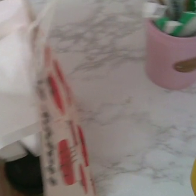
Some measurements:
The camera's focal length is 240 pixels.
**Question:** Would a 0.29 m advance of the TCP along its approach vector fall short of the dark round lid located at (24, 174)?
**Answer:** No

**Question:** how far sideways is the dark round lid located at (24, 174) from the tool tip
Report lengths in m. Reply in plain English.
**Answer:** Approximately 0.064 m to the left.

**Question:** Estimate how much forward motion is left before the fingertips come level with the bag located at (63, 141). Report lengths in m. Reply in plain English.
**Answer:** About 0.129 m.

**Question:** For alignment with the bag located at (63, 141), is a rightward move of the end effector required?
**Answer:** No

